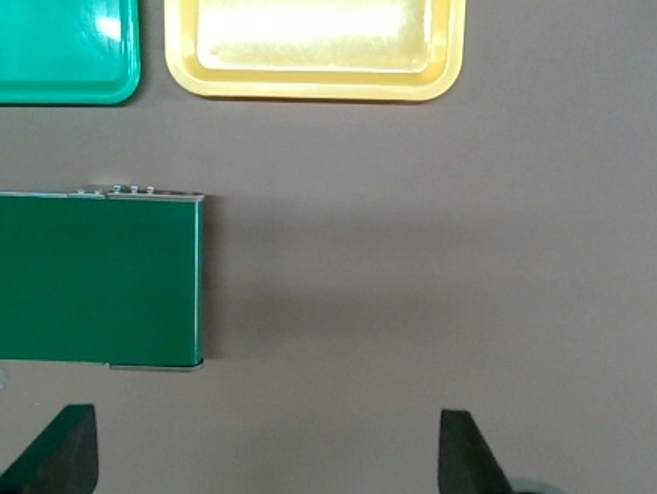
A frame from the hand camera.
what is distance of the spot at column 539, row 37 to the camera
Around 53.7cm.
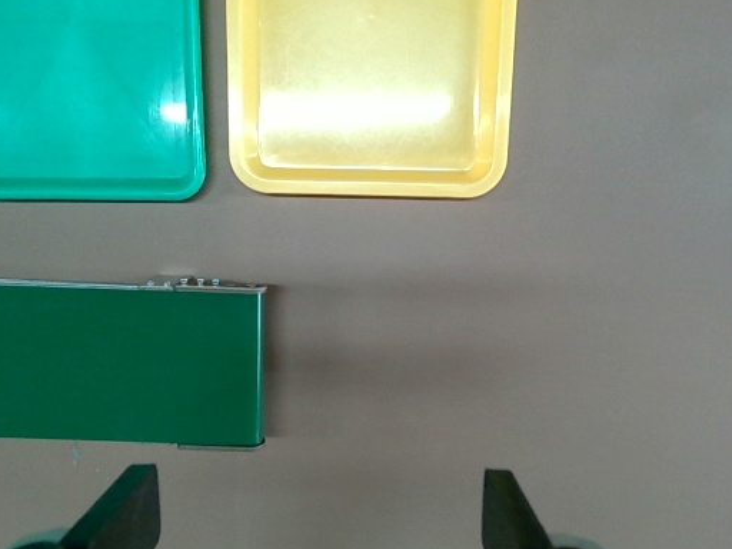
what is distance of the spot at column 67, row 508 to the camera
Around 60.8cm.
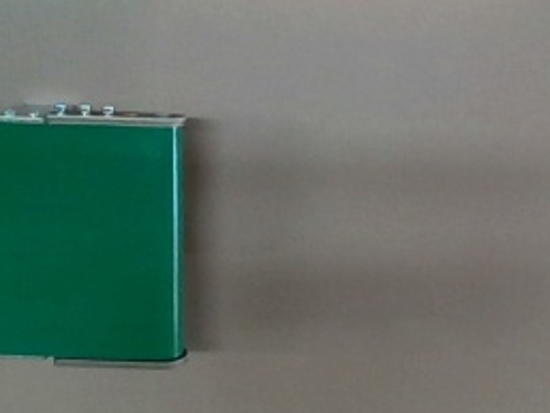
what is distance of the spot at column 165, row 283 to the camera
Around 52.7cm.
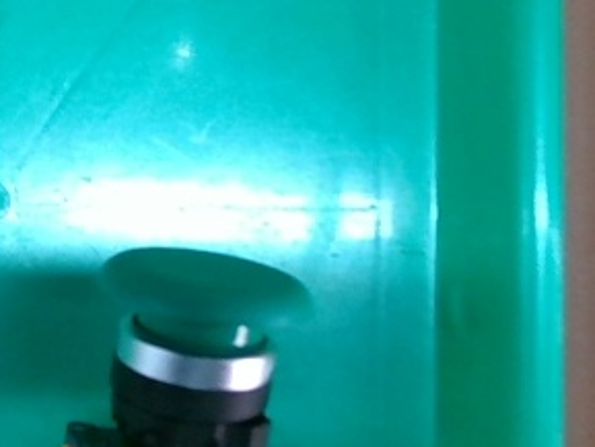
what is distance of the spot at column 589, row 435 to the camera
Around 20.1cm.
